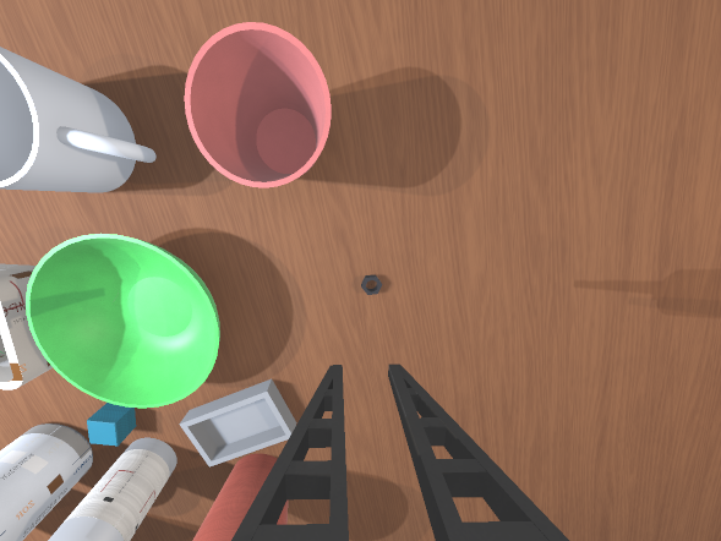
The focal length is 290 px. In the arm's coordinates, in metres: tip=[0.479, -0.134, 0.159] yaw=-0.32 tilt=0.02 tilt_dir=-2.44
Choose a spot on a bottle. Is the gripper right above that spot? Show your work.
Bottle: at (108, 514)
Going straight down, the gripper lands at: (349, 270)
Gap right in the image ≈ -0.202 m
Gap up in the image ≈ -0.190 m
Image right, in the arm's axes = (cos(yaw), sin(yaw)) = (cos(-0.32), sin(-0.32)) = (0.949, -0.315)
Image up, in the arm's axes = (-sin(yaw), cos(yaw)) = (0.315, 0.949)
Move = gap right × image right + gap up × image up = -0.202 × (0.949, -0.315) + (-0.190) × (0.315, 0.949) = (-0.252, -0.117) m
Target = tip + move = (0.479, -0.134) + (-0.252, -0.117) = (0.227, -0.251) m
Distance to move = √((-0.252)² + (-0.117)²) = 0.278 m
Lined up (within 0.02 m)? 0.278 ≥ 0.02, so no
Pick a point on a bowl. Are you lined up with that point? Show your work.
Bowl: at (123, 320)
Going straight down, the gripper lands at: (349, 270)
Gap right in the image ≈ -0.210 m
Gap up in the image ≈ -0.045 m
Image right, in the arm's axes = (cos(yaw), sin(yaw)) = (cos(-0.32), sin(-0.32)) = (0.949, -0.315)
Image up, in the arm's axes = (-sin(yaw), cos(yaw)) = (0.315, 0.949)
Move = gap right × image right + gap up × image up = -0.210 × (0.949, -0.315) + (-0.045) × (0.315, 0.949) = (-0.213, 0.023) m
Target = tip + move = (0.479, -0.134) + (-0.213, 0.023) = (0.266, -0.111) m
Distance to move = √((-0.213)² + 0.023²) = 0.214 m
Lined up (within 0.02 m)? 0.214 ≥ 0.02, so no
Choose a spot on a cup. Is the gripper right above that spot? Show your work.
Cup: at (257, 104)
Going straight down, the gripper lands at: (349, 270)
Gap right in the image ≈ -0.066 m
Gap up in the image ≈ 0.126 m
Image right, in the arm's axes = (cos(yaw), sin(yaw)) = (cos(-0.32), sin(-0.32)) = (0.949, -0.315)
Image up, in the arm's axes = (-sin(yaw), cos(yaw)) = (0.315, 0.949)
Move = gap right × image right + gap up × image up = -0.066 × (0.949, -0.315) + 0.126 × (0.315, 0.949) = (-0.023, 0.140) m
Target = tip + move = (0.479, -0.134) + (-0.023, 0.140) = (0.456, 0.006) m
Distance to move = √((-0.023)² + 0.140²) = 0.142 m
Lined up (within 0.02 m)? 0.142 ≥ 0.02, so no
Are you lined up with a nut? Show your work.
Nut: at (371, 290)
Going straight down, the gripper lands at: (349, 270)
Gap right in the image ≈ 0.020 m
Gap up in the image ≈ -0.018 m
Image right, in the arm's axes = (cos(yaw), sin(yaw)) = (cos(-0.32), sin(-0.32)) = (0.949, -0.315)
Image up, in the arm's axes = (-sin(yaw), cos(yaw)) = (0.315, 0.949)
Move = gap right × image right + gap up × image up = 0.020 × (0.949, -0.315) + (-0.018) × (0.315, 0.949) = (0.013, -0.023) m
Target = tip + move = (0.479, -0.134) + (0.013, -0.023) = (0.492, -0.157) m
Distance to move = √(0.013² + (-0.023)²) = 0.026 m
Lined up (within 0.02 m)? 0.026 ≥ 0.02, so no
